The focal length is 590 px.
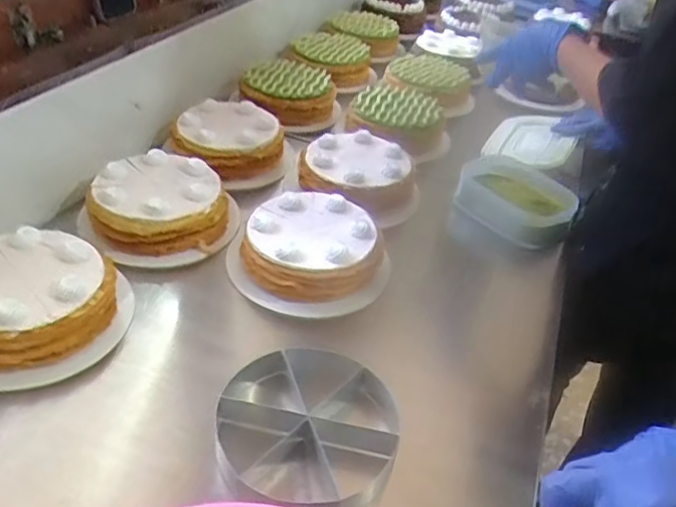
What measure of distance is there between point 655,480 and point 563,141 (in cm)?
84.5

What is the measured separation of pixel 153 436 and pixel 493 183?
605 mm

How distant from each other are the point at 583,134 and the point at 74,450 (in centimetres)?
89.1

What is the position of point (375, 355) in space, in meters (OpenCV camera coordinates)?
(0.044, 0.118, 0.687)

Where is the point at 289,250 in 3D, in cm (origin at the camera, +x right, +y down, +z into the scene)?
(-5.7, -0.3, 68.9)

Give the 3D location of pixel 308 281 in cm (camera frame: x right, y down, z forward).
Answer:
(-3.4, 3.2, 68.6)

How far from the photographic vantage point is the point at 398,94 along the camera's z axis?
41.12 inches

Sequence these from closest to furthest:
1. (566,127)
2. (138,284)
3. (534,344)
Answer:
(138,284), (534,344), (566,127)

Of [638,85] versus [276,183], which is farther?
[276,183]

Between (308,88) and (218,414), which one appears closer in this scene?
(218,414)

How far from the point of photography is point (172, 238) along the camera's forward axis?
740 mm

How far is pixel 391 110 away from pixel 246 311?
48.3 centimetres

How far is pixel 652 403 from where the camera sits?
0.94 metres

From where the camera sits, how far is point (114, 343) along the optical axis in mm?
635

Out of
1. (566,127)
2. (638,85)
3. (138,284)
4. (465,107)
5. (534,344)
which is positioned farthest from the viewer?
(465,107)

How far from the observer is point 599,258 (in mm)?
747

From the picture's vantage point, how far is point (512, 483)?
1.834ft

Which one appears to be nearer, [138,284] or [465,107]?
[138,284]

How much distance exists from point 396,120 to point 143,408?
2.097 feet

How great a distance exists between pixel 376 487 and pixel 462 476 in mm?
89

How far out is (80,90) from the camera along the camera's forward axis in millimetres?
826

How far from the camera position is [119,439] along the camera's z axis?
21.46 inches

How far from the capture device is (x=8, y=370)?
57.6cm
